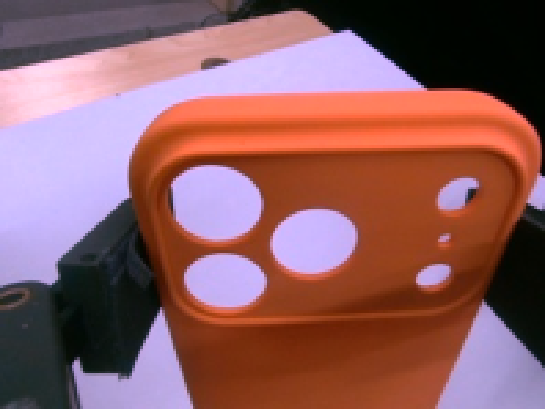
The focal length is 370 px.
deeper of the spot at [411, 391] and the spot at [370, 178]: the spot at [411, 391]
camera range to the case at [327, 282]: 8.2 centimetres
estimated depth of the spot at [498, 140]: 6.5 centimetres
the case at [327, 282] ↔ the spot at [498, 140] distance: 4.3 centimetres
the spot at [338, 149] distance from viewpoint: 6.5 centimetres
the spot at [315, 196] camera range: 7.1 centimetres
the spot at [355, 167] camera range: 6.7 centimetres
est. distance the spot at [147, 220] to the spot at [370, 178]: 4.4 centimetres
